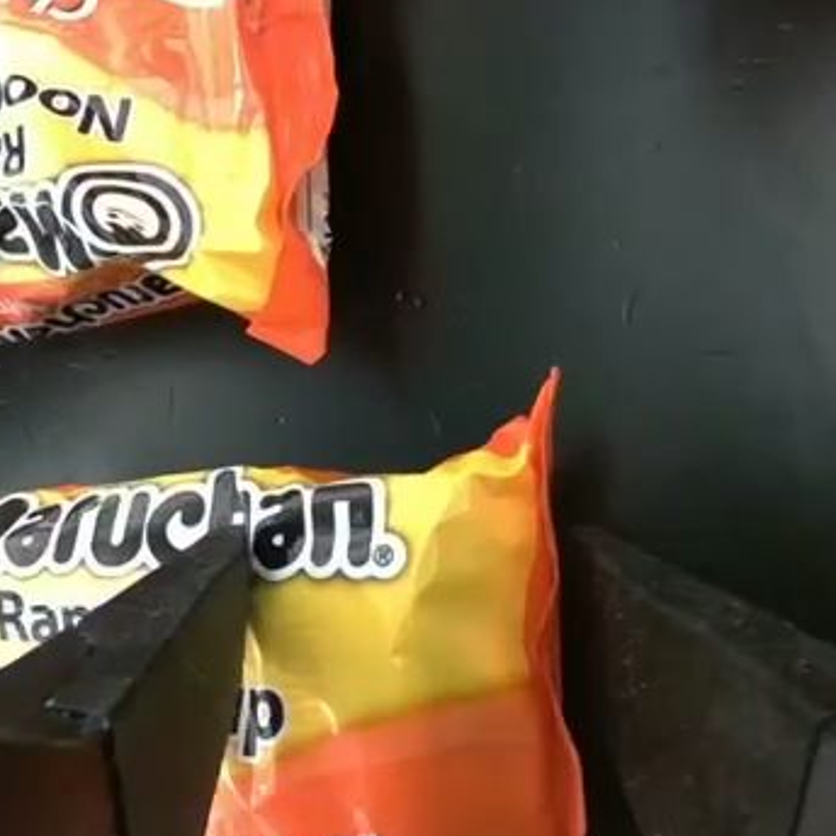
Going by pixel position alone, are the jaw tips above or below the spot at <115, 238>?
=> below
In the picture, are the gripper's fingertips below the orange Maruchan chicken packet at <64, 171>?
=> yes
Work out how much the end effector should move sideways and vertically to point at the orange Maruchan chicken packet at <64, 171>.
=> left 56 mm, up 50 mm
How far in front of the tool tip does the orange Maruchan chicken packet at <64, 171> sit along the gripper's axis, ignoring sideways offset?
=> 40 mm
